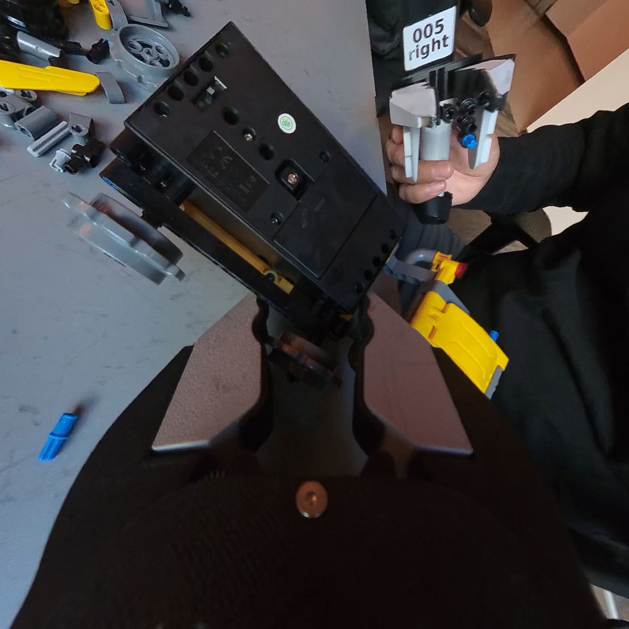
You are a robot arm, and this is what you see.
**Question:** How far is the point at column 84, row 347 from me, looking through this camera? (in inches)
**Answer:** In camera coordinates, the point at column 84, row 347 has a depth of 4.4 in.

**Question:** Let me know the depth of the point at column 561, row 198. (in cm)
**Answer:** From the viewpoint of this photo, the point at column 561, row 198 is 34.8 cm away.

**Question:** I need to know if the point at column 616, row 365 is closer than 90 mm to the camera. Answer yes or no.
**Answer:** No.

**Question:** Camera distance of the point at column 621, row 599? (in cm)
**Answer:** From the viewpoint of this photo, the point at column 621, row 599 is 102.4 cm away.

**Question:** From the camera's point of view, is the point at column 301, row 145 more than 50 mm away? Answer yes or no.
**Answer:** Yes.

